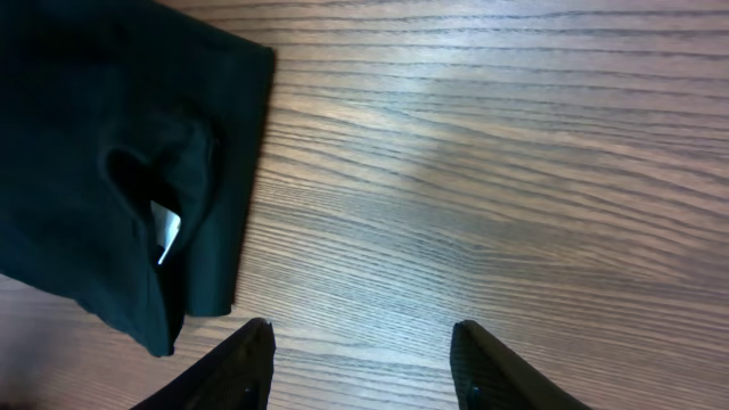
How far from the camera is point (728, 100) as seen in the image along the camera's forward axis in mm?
178

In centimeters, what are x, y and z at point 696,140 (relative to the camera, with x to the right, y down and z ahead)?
(17.0, -3.2, 18.5)

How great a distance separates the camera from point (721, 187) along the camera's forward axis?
0.19 m

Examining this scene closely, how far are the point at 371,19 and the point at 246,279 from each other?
7.67 inches

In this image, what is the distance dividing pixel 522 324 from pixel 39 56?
1.154ft

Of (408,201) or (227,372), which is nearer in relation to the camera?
(227,372)

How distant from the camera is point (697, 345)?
0.693 ft

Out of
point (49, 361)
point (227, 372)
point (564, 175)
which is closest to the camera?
point (227, 372)

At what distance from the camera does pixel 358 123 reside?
223 mm

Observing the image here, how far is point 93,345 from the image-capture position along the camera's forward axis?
1.090 feet

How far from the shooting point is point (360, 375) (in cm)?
27.2

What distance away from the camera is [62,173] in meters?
0.25

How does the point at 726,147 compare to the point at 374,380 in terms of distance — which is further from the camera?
the point at 374,380

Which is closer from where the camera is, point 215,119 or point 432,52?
point 432,52

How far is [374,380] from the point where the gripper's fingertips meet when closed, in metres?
0.20

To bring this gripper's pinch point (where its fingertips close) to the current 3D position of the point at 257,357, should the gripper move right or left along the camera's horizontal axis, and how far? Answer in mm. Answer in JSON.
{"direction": "left", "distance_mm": 23}

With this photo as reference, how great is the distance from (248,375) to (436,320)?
0.19 m

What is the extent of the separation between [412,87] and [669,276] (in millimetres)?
179

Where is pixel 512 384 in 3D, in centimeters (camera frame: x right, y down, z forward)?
(2.5, 3.0, 6.0)

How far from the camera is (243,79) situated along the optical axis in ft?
0.73

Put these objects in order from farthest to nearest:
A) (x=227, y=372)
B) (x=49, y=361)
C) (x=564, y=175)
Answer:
(x=49, y=361)
(x=564, y=175)
(x=227, y=372)

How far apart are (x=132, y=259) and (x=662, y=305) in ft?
1.10

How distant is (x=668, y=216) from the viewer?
197 millimetres

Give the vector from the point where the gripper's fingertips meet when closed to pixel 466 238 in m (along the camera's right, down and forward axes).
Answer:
(0.065, -0.013, 0.131)

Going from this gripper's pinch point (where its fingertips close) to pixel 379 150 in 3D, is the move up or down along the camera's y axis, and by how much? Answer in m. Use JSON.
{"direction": "up", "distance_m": 0.067}

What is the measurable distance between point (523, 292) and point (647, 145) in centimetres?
10.5

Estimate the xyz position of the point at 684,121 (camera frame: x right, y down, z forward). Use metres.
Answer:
(0.163, -0.041, 0.184)
